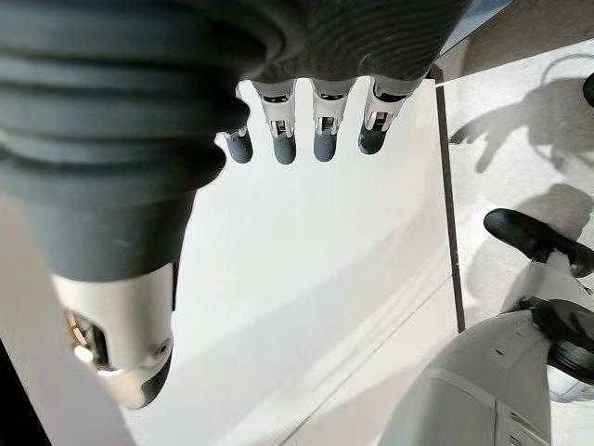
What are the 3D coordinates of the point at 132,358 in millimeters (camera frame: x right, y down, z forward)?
(-40, 32, 79)

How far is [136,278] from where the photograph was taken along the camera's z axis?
0.065 meters

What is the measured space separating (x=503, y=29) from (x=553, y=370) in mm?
613

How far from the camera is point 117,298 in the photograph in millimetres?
66

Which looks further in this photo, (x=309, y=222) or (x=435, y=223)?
(x=435, y=223)

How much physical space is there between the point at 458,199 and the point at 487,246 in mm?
130

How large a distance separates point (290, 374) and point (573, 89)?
68.4 cm

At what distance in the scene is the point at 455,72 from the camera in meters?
0.625

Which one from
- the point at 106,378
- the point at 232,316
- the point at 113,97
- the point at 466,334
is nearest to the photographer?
the point at 113,97

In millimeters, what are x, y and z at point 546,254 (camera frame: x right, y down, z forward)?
(495, 32, 551)

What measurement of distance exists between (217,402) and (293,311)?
141 mm

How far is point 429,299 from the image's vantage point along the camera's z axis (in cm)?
64.2

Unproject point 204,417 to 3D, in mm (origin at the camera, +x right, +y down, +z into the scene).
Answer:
(-88, 201, 329)

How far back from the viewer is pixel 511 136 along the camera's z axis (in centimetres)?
59.5

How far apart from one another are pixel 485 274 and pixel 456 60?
493 mm

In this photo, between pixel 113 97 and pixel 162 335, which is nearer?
pixel 113 97

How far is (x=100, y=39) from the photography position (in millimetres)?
39

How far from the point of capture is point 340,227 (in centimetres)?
44.5

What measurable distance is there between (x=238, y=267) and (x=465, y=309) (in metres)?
0.733

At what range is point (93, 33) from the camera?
39mm

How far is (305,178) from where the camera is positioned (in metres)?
0.393

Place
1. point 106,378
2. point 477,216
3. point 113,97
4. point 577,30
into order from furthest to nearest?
point 477,216
point 577,30
point 106,378
point 113,97

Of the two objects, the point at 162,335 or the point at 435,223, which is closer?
the point at 162,335
